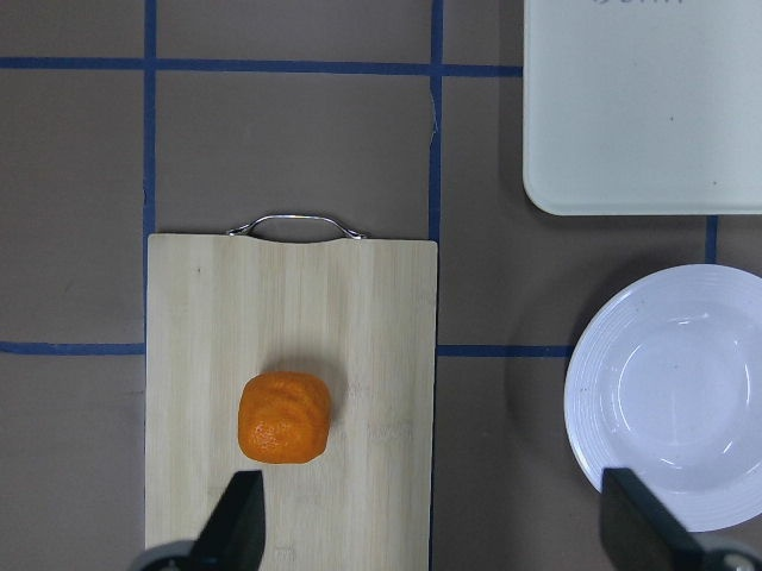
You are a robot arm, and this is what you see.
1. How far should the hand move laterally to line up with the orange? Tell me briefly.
0.085 meters left to line up with the orange.
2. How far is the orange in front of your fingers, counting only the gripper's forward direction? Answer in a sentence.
I'd say 0.234 meters.
